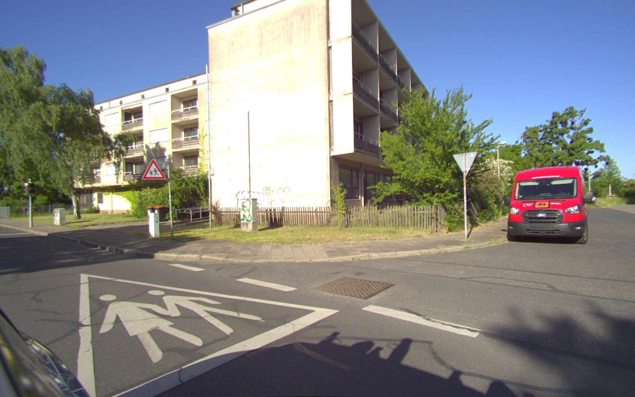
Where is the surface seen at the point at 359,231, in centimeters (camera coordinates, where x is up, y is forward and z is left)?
(-128, 1269, -179)

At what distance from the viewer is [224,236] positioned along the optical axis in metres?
12.8

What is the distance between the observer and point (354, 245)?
10014 mm

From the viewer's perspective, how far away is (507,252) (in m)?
8.48

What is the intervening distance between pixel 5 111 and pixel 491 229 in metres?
33.4

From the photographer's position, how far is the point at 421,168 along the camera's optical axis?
43.1ft

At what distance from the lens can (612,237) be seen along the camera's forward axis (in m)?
11.0

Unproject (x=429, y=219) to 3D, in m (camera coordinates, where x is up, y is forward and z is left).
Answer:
(-0.77, 12.12, -4.29)

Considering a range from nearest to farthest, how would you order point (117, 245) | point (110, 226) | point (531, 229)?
1. point (531, 229)
2. point (117, 245)
3. point (110, 226)

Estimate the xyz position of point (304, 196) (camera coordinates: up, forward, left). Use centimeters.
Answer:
(7, 1756, 42)

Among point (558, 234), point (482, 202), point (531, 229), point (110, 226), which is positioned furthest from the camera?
point (110, 226)

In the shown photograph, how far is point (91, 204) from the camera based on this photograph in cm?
4140

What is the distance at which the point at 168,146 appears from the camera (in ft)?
109

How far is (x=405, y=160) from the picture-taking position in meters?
13.3

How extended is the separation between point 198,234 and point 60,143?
1809 cm

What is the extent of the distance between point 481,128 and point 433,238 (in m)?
4.23

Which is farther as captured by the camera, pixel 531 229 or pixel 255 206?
pixel 255 206

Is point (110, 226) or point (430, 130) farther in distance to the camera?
point (110, 226)

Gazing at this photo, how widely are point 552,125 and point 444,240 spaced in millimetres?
35587

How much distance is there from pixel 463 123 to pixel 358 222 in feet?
20.0

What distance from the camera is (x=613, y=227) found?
14.0 m

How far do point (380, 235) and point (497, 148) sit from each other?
5.27m

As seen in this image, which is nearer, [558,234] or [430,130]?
[558,234]
